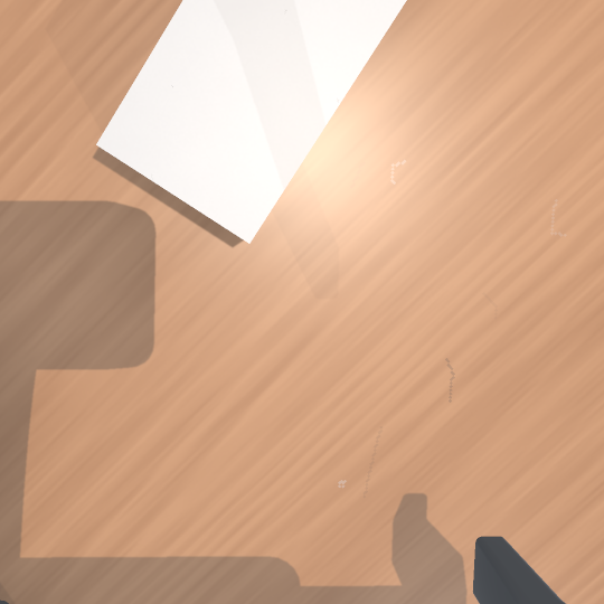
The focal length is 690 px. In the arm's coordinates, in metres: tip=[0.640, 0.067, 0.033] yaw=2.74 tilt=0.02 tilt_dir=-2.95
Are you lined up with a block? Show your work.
Block: pixel (242, 98)
Spot straight below the gripper: (232, 483)
Error right in the picture ≈ 0.002 m
Error up in the picture ≈ 0.107 m
Picture right, in the arm's axes = (cos(yaw), sin(yaw)) = (cos(2.74), sin(2.74)) = (-0.920, 0.391)
Picture up, in the arm's axes = (-sin(yaw), cos(yaw)) = (-0.391, -0.920)
Move = error right × picture right + error up × picture up = 0.002 × (-0.920, 0.391) + 0.107 × (-0.391, -0.920) = (-0.044, -0.098) m
New position = tip + move = (0.640, 0.067) + (-0.044, -0.098) = (0.596, -0.031) m
Length of the move = √((-0.044)² + (-0.098)²) = 0.107 m
Lined up (within 0.02 m)? 0.107 ≥ 0.02, so no
